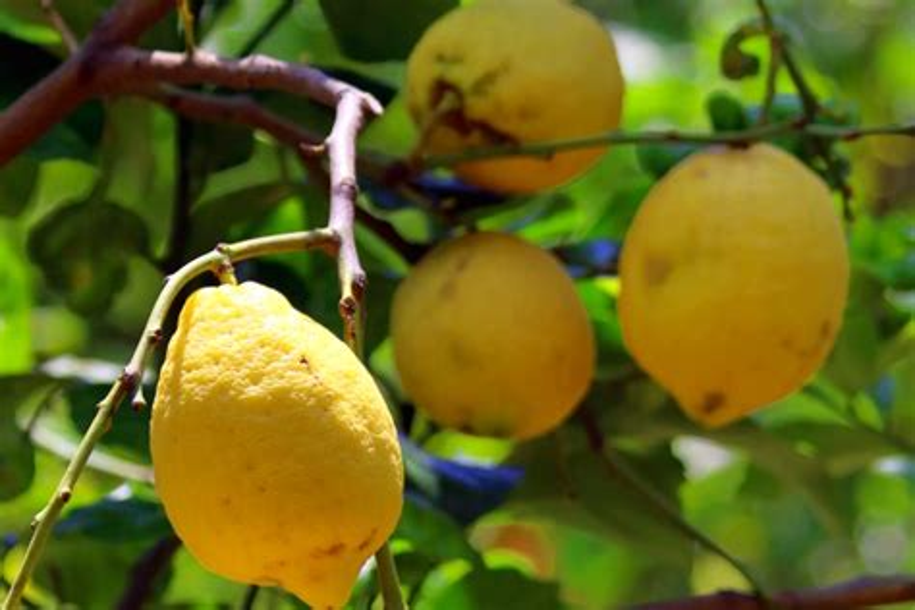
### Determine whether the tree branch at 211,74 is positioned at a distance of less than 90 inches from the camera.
Yep

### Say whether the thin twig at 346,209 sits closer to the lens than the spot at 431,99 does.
Yep

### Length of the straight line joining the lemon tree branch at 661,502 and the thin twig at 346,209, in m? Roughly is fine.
0.31 metres

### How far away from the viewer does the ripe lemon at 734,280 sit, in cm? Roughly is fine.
96 centimetres

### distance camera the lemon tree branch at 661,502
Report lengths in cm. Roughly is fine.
109 centimetres

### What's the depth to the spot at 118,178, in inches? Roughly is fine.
45 inches

